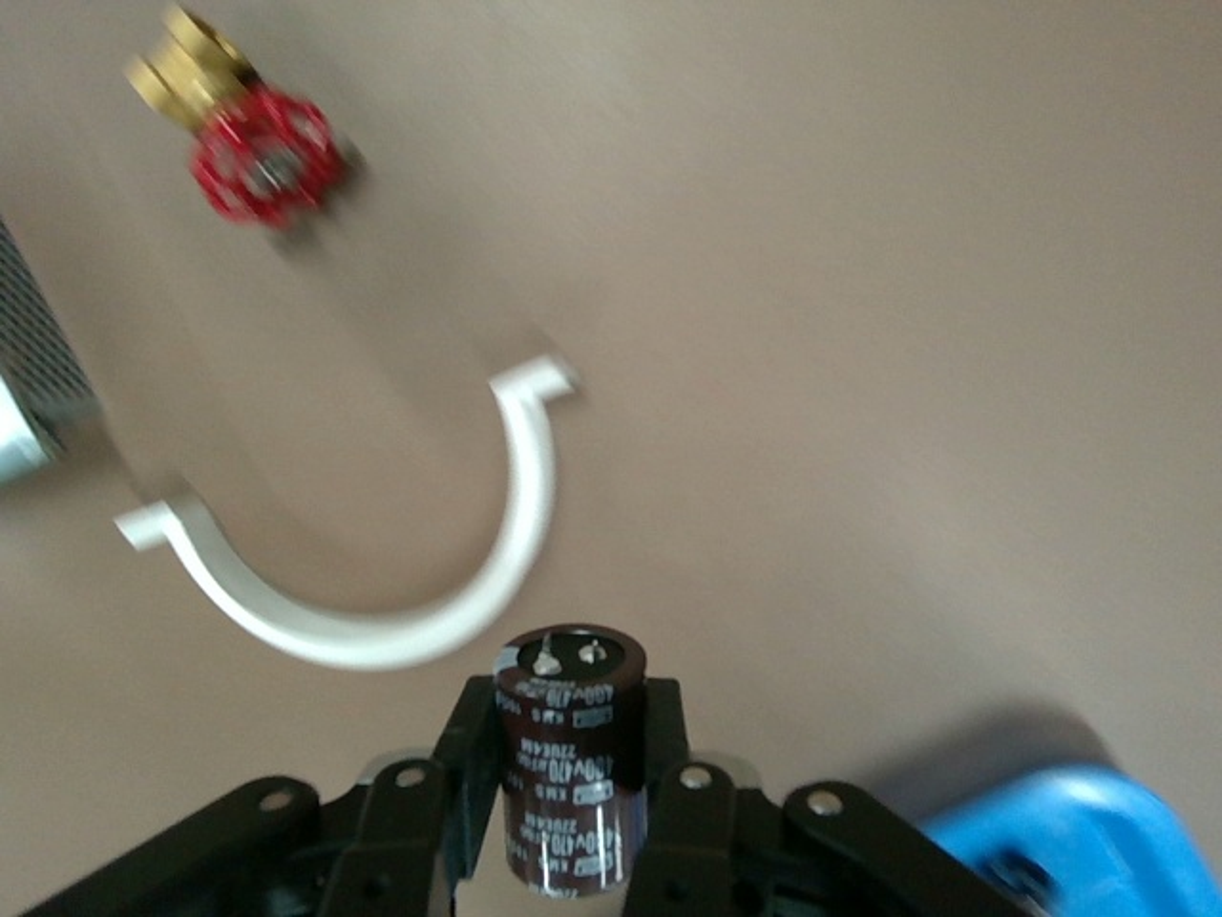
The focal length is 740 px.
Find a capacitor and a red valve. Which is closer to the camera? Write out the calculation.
Capacitor: pixel (569, 679), depth ≈ 14.0 cm
Red valve: pixel (264, 163), depth ≈ 25.4 cm
Depths: 14.0 < 25.4
Answer: capacitor
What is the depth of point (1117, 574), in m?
0.29
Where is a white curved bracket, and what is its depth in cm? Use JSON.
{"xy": [319, 635], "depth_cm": 31.4}
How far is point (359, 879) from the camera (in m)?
0.09
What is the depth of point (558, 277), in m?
0.29
